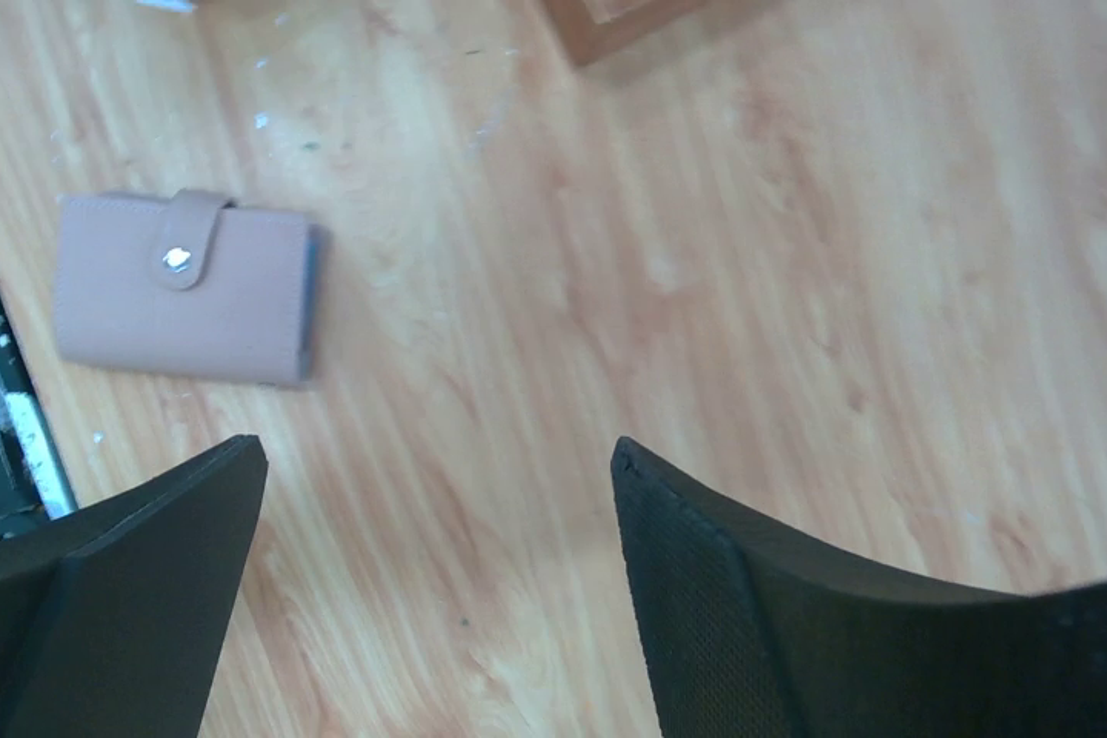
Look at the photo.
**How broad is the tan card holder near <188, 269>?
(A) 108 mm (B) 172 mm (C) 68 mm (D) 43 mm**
(A)

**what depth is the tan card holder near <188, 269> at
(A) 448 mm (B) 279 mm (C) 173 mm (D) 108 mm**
(B)

